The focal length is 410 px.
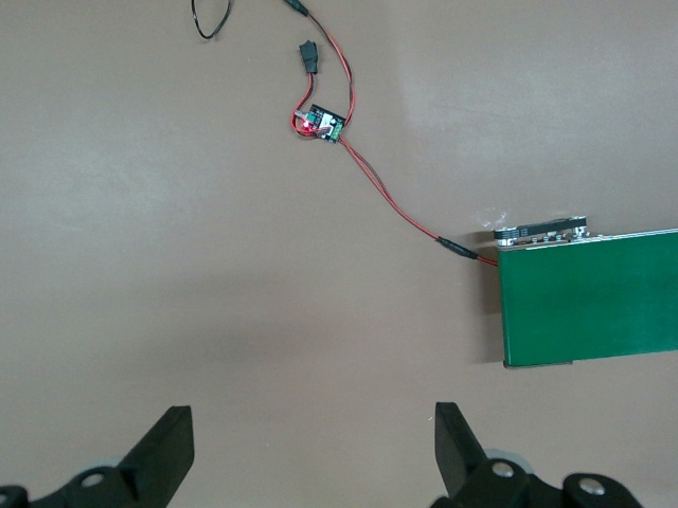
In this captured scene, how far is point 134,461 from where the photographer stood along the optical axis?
11.4cm

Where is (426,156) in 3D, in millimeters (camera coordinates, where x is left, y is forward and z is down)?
(-112, 546, -137)

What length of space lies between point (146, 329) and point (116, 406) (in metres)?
0.139

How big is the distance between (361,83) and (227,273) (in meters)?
0.319

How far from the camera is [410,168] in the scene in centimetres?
55.0

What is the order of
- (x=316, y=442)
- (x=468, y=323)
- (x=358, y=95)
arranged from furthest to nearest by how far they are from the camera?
(x=316, y=442), (x=468, y=323), (x=358, y=95)

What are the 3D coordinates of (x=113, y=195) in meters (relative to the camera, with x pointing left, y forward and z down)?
(0.322, 0.575, -0.089)

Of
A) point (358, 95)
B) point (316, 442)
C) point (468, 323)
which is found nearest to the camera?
point (358, 95)

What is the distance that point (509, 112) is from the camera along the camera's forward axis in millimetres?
532

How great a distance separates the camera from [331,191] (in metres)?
0.560

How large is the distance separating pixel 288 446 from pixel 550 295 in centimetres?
43.2

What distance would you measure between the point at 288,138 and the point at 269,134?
26 mm

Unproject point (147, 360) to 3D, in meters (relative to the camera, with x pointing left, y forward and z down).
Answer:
(0.292, 0.613, 0.153)

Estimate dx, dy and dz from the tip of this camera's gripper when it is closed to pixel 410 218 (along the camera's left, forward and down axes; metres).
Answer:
(-0.103, 0.396, -0.117)

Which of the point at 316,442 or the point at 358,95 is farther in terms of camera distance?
the point at 316,442

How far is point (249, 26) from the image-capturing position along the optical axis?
20.88 inches

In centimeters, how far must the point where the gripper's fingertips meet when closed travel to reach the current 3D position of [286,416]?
49.1

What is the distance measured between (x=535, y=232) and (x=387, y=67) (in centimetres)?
28.2

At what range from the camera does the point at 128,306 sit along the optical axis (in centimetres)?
60.1

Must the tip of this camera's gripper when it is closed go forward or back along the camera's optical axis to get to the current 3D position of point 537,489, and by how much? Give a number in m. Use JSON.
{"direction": "back", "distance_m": 0.062}

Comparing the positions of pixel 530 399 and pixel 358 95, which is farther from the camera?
pixel 530 399

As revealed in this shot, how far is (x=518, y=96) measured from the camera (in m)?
0.528

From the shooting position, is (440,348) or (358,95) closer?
(358,95)

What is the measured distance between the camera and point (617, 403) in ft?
1.923

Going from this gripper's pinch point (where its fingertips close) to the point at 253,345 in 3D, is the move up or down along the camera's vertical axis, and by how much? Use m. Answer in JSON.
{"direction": "down", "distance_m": 0.065}

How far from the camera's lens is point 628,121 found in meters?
0.525

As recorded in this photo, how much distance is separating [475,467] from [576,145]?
0.541 meters
